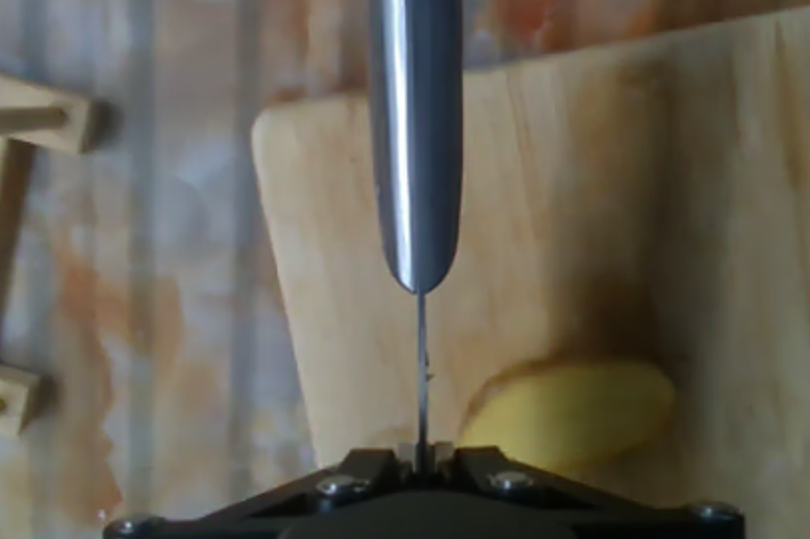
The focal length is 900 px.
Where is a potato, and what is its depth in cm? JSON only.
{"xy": [569, 414], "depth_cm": 33.3}
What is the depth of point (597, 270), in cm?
34.2
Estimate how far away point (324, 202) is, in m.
0.334
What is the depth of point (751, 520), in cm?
35.5
